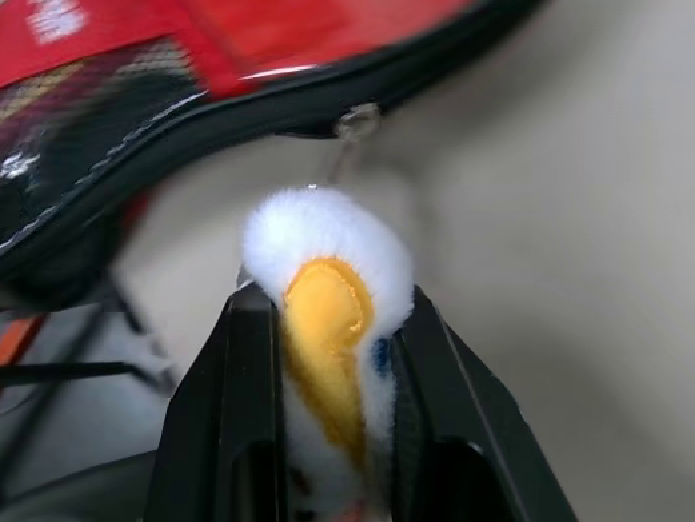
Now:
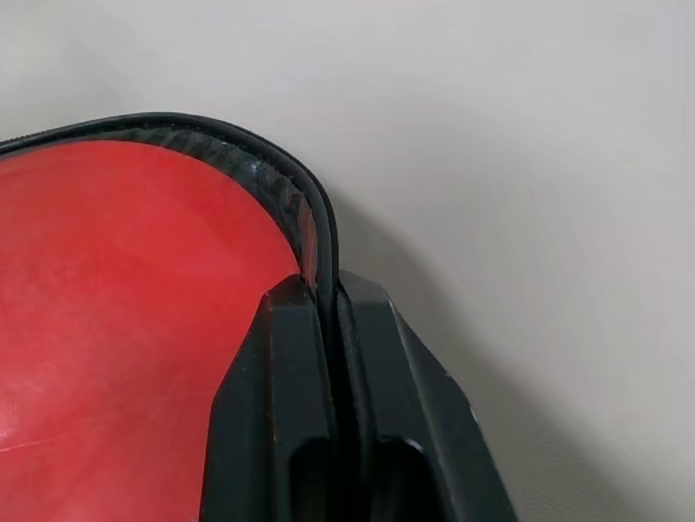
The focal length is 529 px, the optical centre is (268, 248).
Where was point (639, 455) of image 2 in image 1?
out of view
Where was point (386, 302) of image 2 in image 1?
on the gripper
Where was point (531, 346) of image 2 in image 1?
out of view
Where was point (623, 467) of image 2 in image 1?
out of view
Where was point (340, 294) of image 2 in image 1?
on the gripper
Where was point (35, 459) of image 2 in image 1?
out of view
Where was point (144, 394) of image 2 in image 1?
out of view
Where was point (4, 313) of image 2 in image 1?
out of view
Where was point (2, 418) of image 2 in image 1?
out of view
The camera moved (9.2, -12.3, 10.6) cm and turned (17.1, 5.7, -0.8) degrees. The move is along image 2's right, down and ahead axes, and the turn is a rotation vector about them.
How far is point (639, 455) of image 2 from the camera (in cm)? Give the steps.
Same point in image 1: out of view, so can't triangulate
Depth ≈ 10.3 cm
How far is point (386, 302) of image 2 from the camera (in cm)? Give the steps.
Same point in image 1: it moves with the camera, so can't triangulate
Depth ≈ 7.7 cm
